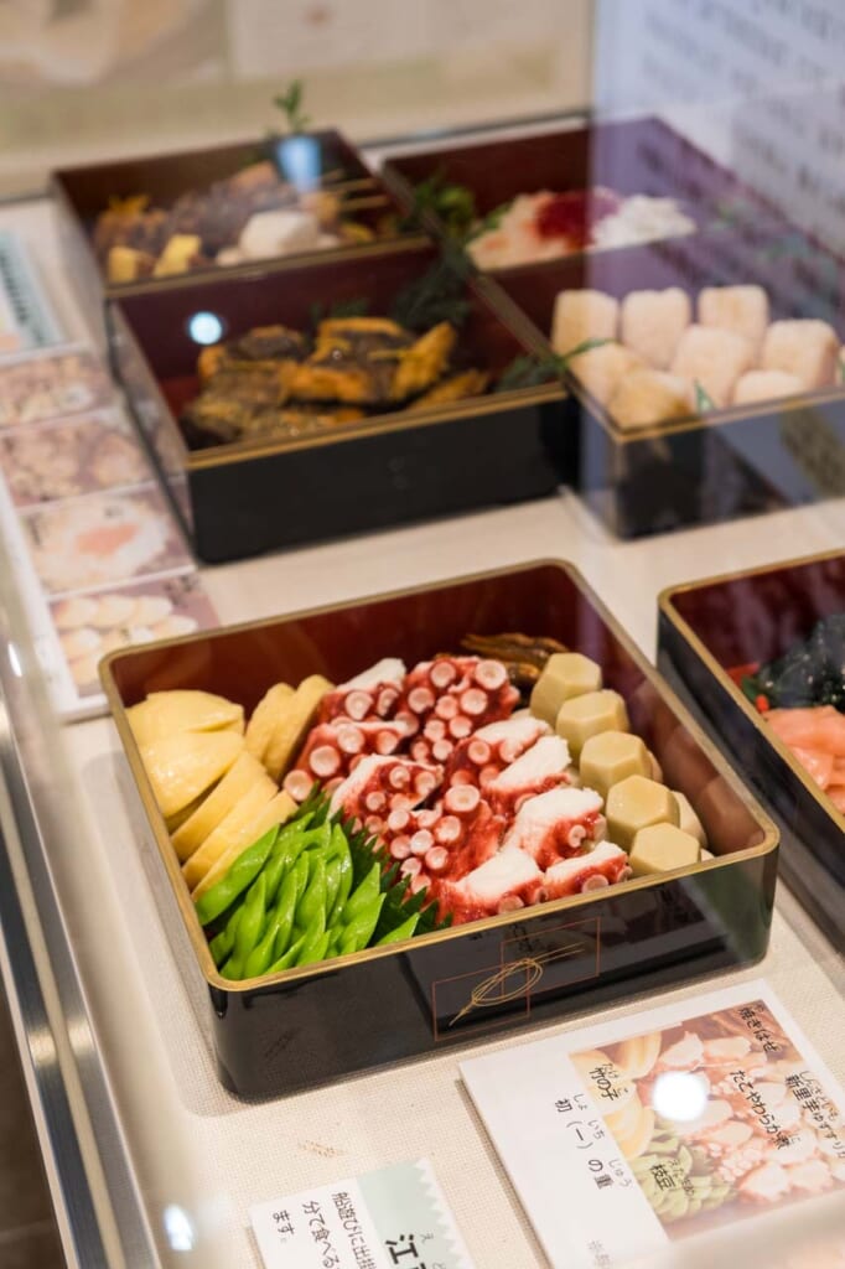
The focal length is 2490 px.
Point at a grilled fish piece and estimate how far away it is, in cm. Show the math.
Pixel: (372, 362)
Edges: (295, 376), (451, 351)
Apparent size = √((451 - 295)² + (376 - 351)²) = 158 px
Real size ≈ 7.0 cm
Distance = focal length × real size / apparent size = 2490 × 7.0 / 158 = 110.3 cm
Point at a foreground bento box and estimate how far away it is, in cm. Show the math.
Pixel: (492, 947)
Edges: (148, 814), (772, 881)
Apparent size = √((772 - 148)² + (881 - 814)²) = 628 px
Real size ≈ 20.8 cm
Distance = focal length × real size / apparent size = 2490 × 20.8 / 628 = 82.5 cm
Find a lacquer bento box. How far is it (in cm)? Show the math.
Pixel: (446, 821)
Edges: (153, 830), (772, 825)
Apparent size = √((772 - 153)² + (830 - 825)²) = 619 px
Real size ≈ 21.2 cm
Distance = focal length × real size / apparent size = 2490 × 21.2 / 619 = 85.3 cm
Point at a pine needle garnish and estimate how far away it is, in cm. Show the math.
Pixel: (542, 367)
Edges: (494, 387), (611, 338)
Apparent size = √((611 - 494)² + (387 - 338)²) = 127 px
Real size ≈ 5.4 cm
Distance = focal length × real size / apparent size = 2490 × 5.4 / 127 = 105.9 cm
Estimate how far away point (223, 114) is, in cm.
130.7
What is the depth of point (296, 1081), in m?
0.816
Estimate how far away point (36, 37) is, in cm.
117.8
